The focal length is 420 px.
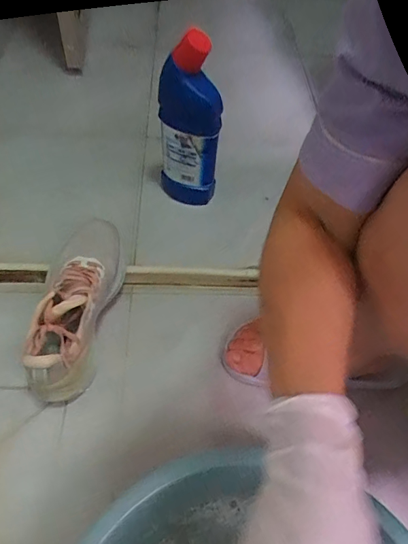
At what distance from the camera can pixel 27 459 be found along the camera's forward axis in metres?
0.495

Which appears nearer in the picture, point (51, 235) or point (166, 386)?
point (166, 386)

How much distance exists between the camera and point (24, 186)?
0.855 m

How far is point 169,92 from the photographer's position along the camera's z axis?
25.41 inches

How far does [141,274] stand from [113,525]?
14.65 inches

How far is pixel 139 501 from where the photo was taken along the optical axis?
0.358 m

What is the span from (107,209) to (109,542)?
959mm

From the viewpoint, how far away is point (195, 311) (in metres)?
0.646

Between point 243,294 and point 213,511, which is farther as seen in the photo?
point 243,294

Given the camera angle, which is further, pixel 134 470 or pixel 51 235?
pixel 51 235

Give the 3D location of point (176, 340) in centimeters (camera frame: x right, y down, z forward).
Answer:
(-4.1, 10.1, 61.8)

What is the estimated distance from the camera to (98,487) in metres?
0.491

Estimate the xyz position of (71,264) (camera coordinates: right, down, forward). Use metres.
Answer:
(-0.180, -0.010, 0.565)

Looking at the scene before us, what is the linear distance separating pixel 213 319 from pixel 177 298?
0.214ft

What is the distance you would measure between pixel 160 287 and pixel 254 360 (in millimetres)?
194

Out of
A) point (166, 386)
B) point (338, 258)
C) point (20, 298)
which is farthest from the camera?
point (20, 298)

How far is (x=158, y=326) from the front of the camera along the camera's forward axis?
0.626 metres

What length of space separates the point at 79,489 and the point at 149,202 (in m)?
0.481

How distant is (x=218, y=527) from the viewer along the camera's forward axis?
42.0cm

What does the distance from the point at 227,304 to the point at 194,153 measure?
0.837 ft

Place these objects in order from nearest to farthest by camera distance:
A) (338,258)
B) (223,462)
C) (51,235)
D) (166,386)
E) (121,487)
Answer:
(338,258) → (223,462) → (121,487) → (166,386) → (51,235)

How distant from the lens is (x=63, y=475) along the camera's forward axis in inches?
19.23

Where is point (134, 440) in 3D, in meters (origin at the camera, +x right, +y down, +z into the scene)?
(-0.087, 0.211, 0.523)
